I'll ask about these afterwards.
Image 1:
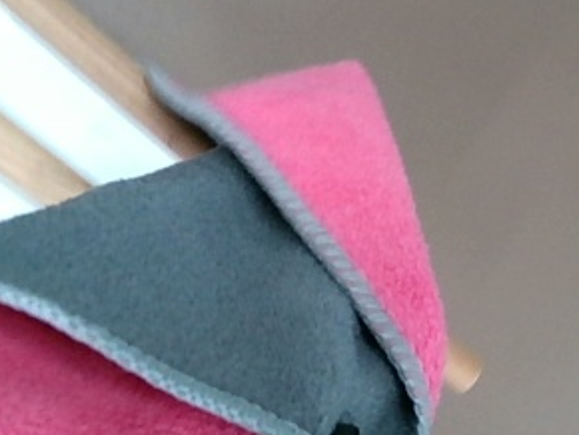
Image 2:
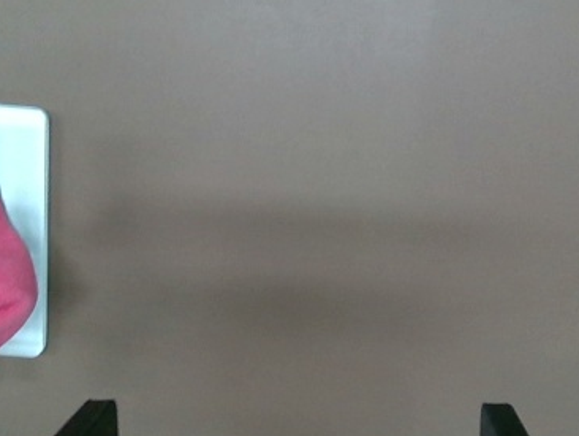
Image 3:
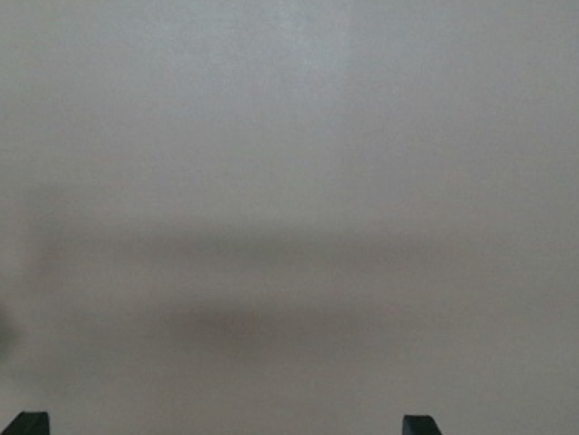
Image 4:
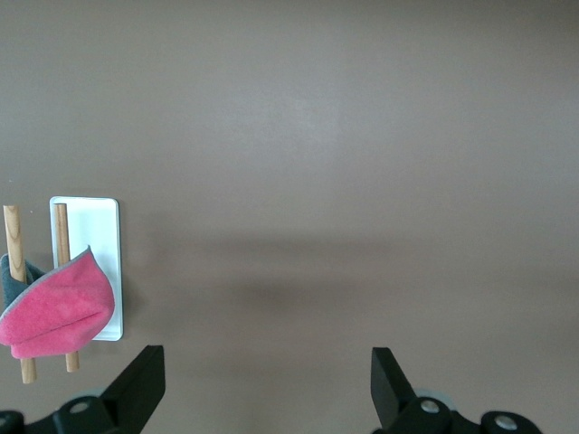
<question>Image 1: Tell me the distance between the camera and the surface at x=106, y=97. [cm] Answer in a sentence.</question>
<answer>The distance between the camera and the surface at x=106, y=97 comes out to 25.2 cm.</answer>
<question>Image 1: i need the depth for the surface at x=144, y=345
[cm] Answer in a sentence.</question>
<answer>Looking through the camera, the surface at x=144, y=345 is about 14.9 cm away.</answer>
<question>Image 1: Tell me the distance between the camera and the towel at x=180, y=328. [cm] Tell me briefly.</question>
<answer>The towel at x=180, y=328 sits 15.5 cm from the camera.</answer>
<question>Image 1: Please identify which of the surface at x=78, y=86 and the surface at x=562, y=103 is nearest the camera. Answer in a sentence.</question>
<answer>Comparing the surface at x=78, y=86 with the surface at x=562, y=103, the nearer to the camera is the surface at x=78, y=86.</answer>
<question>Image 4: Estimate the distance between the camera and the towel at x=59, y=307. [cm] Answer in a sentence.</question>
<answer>From the lens, the towel at x=59, y=307 is about 44.7 cm away.</answer>
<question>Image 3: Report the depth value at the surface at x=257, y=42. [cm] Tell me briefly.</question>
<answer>The surface at x=257, y=42 sits 54.1 cm from the camera.</answer>
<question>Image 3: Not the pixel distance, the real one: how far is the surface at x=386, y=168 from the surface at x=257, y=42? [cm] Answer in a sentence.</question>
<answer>The distance from the surface at x=386, y=168 to the surface at x=257, y=42 is 16.8 cm.</answer>
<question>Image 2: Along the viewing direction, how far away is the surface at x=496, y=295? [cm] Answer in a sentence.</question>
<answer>Looking through the camera, the surface at x=496, y=295 is about 58.5 cm away.</answer>
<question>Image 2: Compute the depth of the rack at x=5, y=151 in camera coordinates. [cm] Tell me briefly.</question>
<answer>The camera depth at the rack at x=5, y=151 is 58.3 cm.</answer>
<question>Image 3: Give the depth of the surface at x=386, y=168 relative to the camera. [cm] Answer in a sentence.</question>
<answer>Judging by eye, the surface at x=386, y=168 is 56.4 cm from the camera.</answer>
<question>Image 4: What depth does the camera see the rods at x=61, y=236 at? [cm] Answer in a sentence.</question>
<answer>The distance between the lens and the rods at x=61, y=236 is 46.3 cm.</answer>
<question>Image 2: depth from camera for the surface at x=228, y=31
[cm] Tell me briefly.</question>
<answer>The depth of the surface at x=228, y=31 is 55.1 cm.</answer>
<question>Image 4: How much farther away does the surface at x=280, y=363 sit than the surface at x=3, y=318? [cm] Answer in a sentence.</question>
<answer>Relative to the camera, the surface at x=280, y=363 is deeper than the surface at x=3, y=318 by 15.5 cm.</answer>
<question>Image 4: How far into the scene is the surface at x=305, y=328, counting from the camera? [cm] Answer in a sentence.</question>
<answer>The distance from the camera to the surface at x=305, y=328 is 58.4 cm.</answer>
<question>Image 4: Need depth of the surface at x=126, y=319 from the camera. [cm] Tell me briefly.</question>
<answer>The surface at x=126, y=319 is at a depth of 58.6 cm.</answer>
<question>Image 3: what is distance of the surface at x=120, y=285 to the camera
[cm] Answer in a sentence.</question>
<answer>From the lens, the surface at x=120, y=285 is about 57.5 cm away.</answer>
